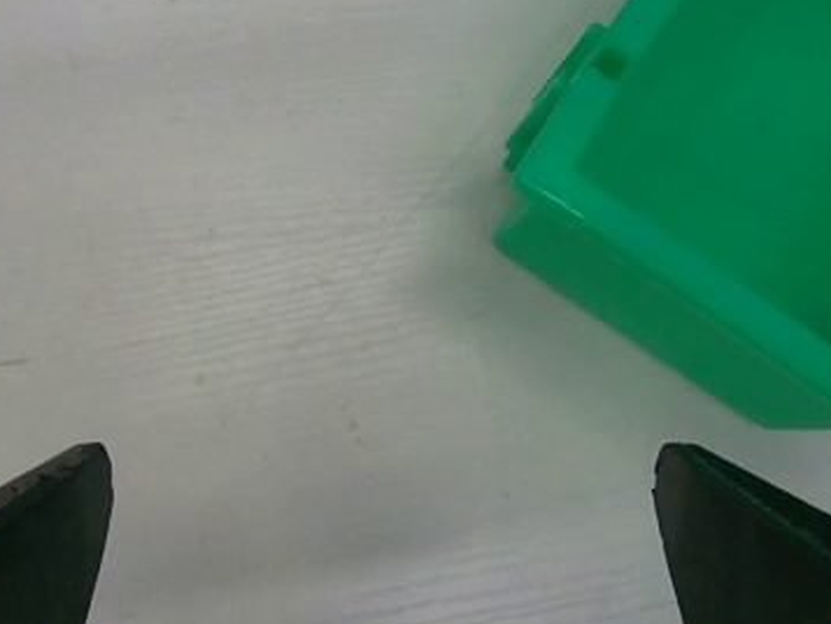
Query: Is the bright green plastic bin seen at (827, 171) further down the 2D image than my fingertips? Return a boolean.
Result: False.
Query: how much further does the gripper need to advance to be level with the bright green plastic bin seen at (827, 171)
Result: About 134 mm.
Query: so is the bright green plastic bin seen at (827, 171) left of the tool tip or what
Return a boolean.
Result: False
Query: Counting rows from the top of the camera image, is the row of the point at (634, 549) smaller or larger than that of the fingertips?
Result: Larger.
